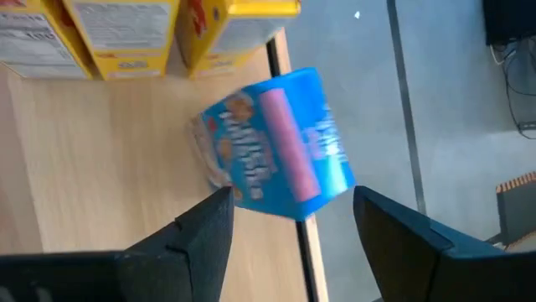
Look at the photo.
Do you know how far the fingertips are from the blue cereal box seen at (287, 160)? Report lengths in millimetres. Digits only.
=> 22
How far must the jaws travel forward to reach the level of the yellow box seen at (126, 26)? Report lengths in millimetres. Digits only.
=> 45
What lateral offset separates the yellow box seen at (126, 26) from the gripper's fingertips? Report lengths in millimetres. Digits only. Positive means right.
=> -81
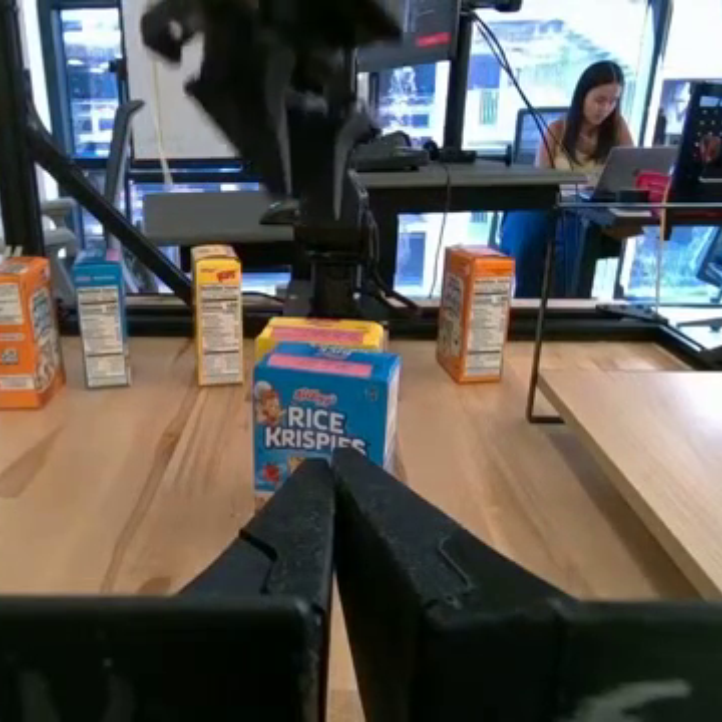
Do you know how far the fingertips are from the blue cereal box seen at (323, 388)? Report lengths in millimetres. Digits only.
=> 230
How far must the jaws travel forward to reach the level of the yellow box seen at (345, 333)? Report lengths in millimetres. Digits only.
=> 277
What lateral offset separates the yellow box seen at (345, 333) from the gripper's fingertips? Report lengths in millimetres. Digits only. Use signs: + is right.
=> 34
